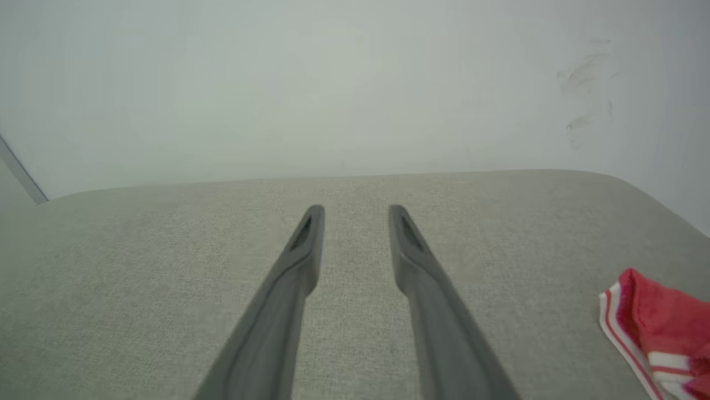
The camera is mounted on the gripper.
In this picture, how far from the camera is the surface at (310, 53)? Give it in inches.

20.0 in

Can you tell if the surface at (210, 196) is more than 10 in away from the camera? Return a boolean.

true

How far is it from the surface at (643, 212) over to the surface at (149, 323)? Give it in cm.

53.8 cm

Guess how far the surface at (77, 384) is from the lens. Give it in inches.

7.7 in

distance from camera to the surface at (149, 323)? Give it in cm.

23.3 cm

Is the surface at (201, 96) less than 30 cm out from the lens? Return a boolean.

false

